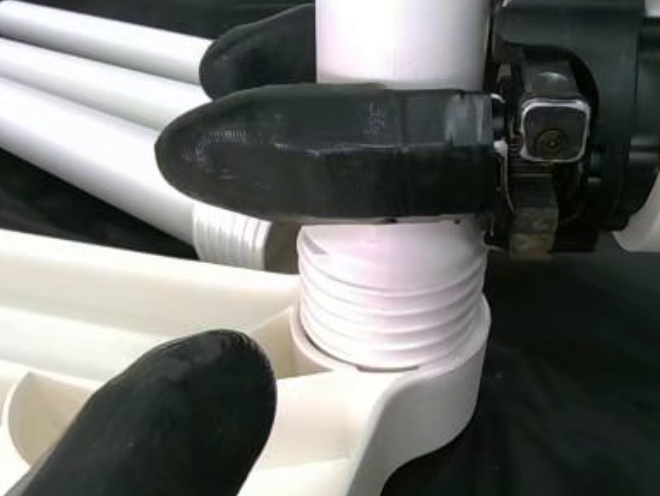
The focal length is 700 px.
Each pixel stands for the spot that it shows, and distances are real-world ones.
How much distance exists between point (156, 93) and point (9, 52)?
0.311ft

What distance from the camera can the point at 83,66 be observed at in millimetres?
353

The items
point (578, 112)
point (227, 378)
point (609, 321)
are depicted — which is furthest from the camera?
point (609, 321)

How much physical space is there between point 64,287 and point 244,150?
108mm

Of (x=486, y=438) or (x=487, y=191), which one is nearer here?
(x=487, y=191)

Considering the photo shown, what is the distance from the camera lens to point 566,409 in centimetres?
20.4

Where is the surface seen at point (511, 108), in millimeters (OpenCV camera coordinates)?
(34, -26, 130)

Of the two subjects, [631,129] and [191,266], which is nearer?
[631,129]

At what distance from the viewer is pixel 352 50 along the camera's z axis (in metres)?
0.14

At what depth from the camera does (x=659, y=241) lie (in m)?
0.14

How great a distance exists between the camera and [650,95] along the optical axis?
126 mm

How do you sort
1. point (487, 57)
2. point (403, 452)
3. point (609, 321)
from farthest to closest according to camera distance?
point (609, 321) > point (403, 452) > point (487, 57)

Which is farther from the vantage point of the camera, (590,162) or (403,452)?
(403,452)

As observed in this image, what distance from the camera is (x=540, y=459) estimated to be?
0.19m

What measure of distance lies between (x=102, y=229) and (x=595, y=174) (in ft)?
0.70

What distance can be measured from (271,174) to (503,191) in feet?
0.14

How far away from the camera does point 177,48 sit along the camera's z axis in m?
0.37

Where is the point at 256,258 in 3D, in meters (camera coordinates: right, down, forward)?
(-0.021, 0.003, 0.213)

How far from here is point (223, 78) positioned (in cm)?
18.6

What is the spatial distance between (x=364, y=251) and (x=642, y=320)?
132 millimetres

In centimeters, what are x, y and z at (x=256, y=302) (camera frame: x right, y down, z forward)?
(-2.1, 1.6, 20.5)

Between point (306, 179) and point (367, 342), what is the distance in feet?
0.19

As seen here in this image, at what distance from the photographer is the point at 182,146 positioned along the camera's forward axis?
0.455 ft
